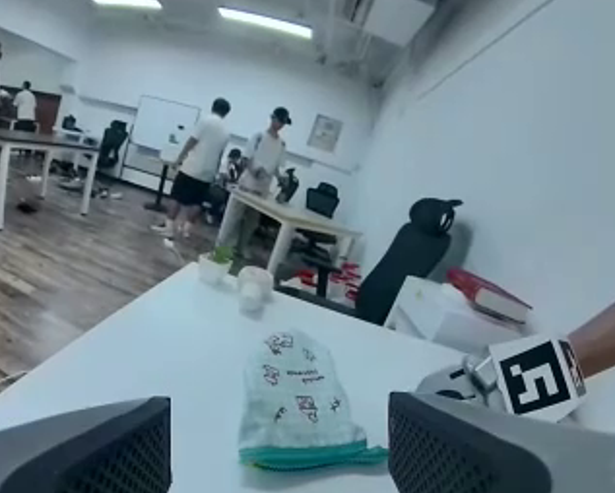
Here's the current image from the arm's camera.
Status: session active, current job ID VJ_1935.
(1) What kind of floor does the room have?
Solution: Wood-look flooring
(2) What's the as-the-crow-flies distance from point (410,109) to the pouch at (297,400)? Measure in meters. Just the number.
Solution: 3.10
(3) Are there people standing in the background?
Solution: Yes, there are.
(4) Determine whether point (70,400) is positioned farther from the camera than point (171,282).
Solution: No.
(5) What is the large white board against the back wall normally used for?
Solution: It is used for writing or drawing things for people to see.
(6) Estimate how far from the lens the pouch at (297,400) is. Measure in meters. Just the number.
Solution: 0.26
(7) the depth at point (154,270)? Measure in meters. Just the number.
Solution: 2.18
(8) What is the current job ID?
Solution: VJ_1935
